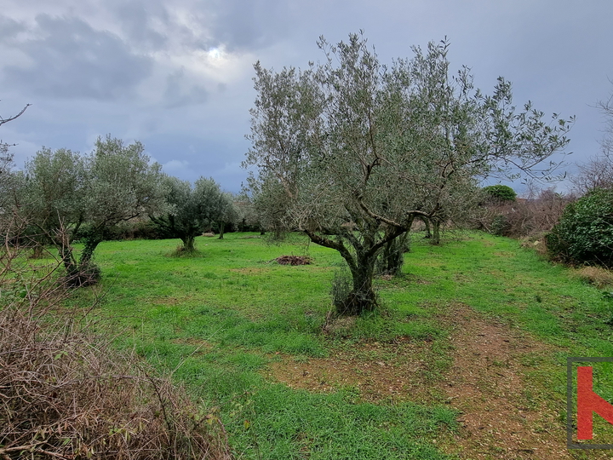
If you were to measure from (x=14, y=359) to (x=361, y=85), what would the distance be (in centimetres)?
567

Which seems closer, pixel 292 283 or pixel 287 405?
pixel 287 405

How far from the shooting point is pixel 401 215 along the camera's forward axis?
617 centimetres

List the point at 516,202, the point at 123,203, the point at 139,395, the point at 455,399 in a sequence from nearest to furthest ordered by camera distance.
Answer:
1. the point at 139,395
2. the point at 455,399
3. the point at 123,203
4. the point at 516,202

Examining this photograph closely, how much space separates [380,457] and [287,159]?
5620 mm

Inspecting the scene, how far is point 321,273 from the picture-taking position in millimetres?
12888

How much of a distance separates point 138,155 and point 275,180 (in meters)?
8.68

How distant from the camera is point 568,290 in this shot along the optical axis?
32.7ft

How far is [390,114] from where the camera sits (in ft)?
18.9

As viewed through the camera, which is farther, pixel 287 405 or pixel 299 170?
pixel 299 170

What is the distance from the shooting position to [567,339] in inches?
245

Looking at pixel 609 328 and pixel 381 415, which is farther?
pixel 609 328

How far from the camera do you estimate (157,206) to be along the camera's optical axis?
39.7 feet

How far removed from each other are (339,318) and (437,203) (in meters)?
3.03

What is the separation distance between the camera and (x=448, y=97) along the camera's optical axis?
548 cm

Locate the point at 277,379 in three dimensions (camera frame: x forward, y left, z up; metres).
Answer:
(4.64, 0.42, -2.07)

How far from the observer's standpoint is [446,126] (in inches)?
212

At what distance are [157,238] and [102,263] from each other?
17.5 meters

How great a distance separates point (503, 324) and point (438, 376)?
3134 mm

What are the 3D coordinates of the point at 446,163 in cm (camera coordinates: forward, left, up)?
(506, -203, 98)

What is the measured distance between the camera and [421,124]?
5600 mm

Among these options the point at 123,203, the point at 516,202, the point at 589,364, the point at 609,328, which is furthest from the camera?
the point at 516,202

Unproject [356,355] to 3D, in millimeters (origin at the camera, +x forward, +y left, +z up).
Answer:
(5514, -789, -2031)
